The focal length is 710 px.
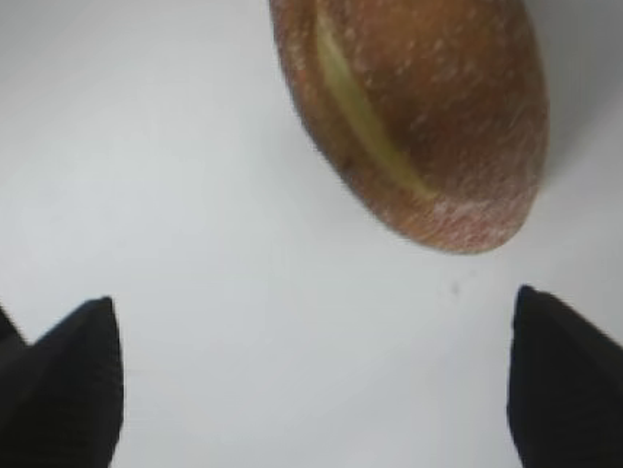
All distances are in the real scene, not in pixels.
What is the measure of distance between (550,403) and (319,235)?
0.146 metres

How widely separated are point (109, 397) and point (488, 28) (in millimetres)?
100

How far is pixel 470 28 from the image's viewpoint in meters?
0.144

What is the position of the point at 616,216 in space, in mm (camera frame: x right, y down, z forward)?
(99, -6, 233)

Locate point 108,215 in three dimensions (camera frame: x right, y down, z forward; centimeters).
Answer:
(-7.1, -0.7, 25.0)

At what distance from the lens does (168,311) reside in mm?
257

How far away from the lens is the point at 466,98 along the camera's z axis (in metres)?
0.151

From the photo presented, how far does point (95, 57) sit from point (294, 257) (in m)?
0.094

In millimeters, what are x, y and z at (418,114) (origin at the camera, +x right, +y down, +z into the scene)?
(23, -26, 152)

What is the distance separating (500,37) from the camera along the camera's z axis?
146 mm

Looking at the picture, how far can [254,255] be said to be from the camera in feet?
0.815

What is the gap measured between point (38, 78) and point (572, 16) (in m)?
0.174

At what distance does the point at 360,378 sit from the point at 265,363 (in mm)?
34

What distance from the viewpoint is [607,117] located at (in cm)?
22.4

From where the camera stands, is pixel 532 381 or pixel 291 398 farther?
pixel 291 398

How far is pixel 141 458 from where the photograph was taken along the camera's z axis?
27.4 centimetres

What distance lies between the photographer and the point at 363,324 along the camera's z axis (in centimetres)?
25.2

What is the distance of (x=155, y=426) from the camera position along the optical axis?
0.270 meters

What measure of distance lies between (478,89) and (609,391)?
3.13 inches

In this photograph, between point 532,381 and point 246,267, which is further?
point 246,267
